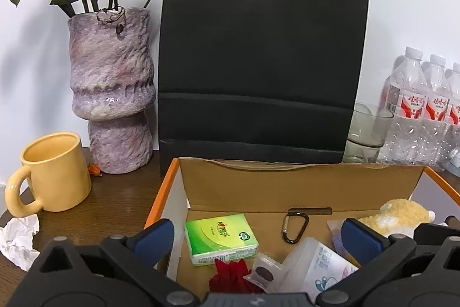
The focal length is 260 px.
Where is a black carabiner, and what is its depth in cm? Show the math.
Position in the image: (291, 213)
Opposite edges: (283, 221), (303, 232)
Span in the image = √((303 - 283)² + (232 - 221)²) = 23 px
Physical span ≈ 2.7 cm
Distance from the camera = focal length × physical span / span in the image = 260 × 2.7 / 23 = 30.5 cm
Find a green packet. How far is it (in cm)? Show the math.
Position in the image: (225, 238)
Opposite edges: (187, 244), (253, 234)
Span in the image = √((253 - 187)² + (244 - 234)²) = 67 px
Physical span ≈ 6.6 cm
Distance from the camera = focal length × physical span / span in the image = 260 × 6.6 / 67 = 25.6 cm
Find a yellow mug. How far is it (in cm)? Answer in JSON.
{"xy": [54, 165], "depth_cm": 25.1}
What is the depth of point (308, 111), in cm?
33.2
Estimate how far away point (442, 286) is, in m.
0.053
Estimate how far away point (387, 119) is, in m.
0.384
